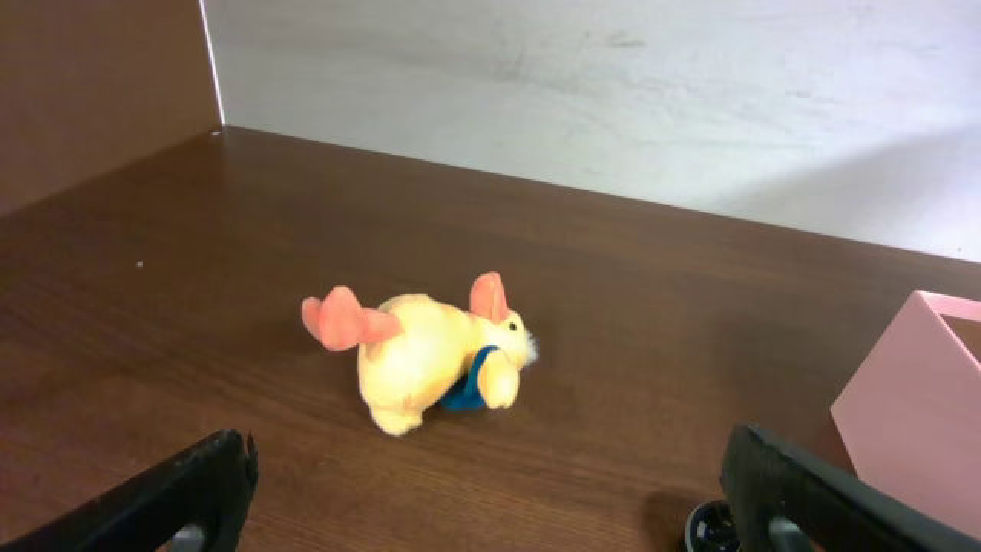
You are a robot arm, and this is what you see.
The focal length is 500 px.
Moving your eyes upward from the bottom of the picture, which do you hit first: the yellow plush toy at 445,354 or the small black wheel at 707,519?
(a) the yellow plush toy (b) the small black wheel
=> b
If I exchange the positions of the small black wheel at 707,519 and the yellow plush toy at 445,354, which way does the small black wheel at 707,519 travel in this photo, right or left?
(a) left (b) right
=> a
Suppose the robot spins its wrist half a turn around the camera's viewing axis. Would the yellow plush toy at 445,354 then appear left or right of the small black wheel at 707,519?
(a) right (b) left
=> a
